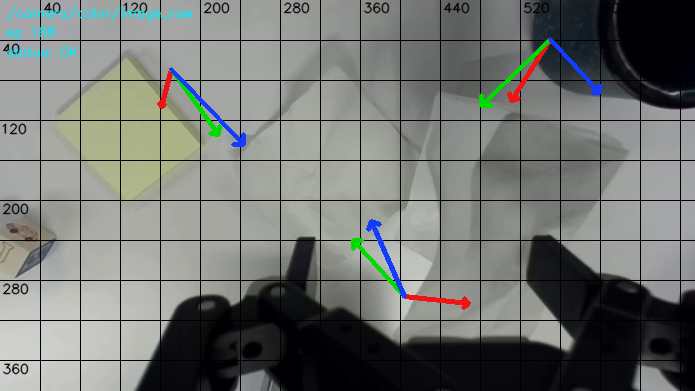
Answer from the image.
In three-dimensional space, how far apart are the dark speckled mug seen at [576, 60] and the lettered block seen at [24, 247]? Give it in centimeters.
41
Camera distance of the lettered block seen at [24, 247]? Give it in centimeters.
31
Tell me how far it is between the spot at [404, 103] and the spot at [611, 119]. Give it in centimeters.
16
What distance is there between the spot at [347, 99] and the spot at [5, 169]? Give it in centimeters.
28
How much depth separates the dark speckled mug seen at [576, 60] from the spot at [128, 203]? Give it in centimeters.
9
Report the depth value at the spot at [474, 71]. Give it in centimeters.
29
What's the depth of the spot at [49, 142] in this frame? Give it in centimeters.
31
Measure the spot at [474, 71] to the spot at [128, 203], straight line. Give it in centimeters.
29
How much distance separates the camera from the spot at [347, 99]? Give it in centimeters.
30
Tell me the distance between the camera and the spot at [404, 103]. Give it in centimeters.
30
